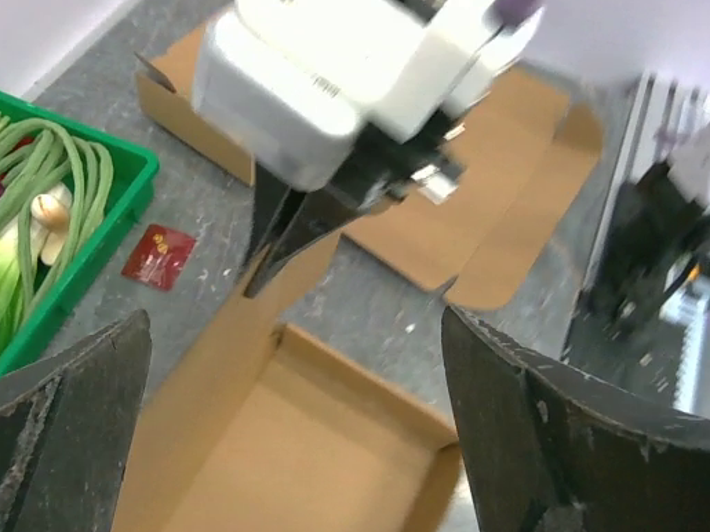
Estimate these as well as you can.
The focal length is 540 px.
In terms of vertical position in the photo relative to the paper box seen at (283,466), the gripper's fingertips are further up.
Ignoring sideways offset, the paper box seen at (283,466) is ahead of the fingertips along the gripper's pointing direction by 8.6 cm.
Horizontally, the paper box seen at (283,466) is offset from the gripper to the left.
